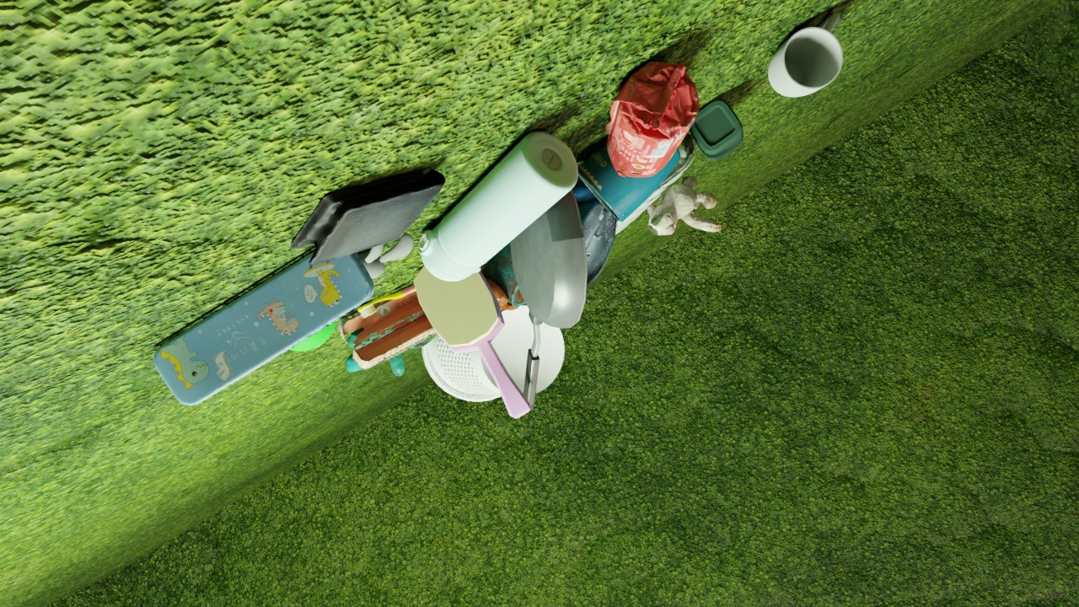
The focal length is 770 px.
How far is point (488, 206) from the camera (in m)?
0.752
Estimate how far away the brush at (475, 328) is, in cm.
98.1
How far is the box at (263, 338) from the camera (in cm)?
68.9
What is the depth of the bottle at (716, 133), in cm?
108.1
